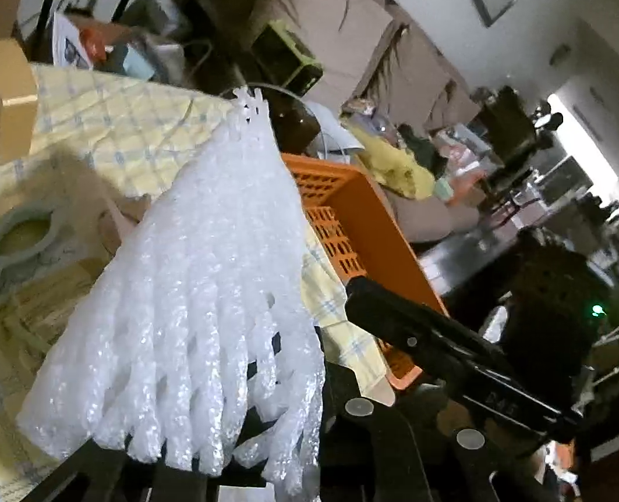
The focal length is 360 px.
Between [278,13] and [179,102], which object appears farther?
[278,13]

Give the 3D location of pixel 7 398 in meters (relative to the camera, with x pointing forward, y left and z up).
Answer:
(0.118, 0.145, -0.073)

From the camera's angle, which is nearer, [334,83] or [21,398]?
[21,398]

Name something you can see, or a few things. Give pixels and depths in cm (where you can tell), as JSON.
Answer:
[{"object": "white foam net sleeve", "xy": [199, 313]}, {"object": "grey-green clip", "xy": [1, 249], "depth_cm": 14.9}, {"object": "tan lid", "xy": [7, 104], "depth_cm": 13.9}]

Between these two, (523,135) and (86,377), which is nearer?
(86,377)

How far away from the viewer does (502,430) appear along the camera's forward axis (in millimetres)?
155

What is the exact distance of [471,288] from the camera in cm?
242.1

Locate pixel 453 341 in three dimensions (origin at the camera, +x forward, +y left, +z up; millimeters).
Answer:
(169, -74, -46)

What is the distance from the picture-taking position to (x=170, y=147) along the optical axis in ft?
0.995

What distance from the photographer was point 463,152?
1.544 m

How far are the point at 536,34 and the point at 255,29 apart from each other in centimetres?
254.8

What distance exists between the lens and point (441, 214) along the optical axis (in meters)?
1.490

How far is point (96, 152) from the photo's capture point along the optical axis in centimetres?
24.1

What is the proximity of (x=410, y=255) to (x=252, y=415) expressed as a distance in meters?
0.537

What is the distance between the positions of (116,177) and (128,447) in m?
0.236

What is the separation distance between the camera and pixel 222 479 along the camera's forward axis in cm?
6.0

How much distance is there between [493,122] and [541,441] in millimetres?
3057

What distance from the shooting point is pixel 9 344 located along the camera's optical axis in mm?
133
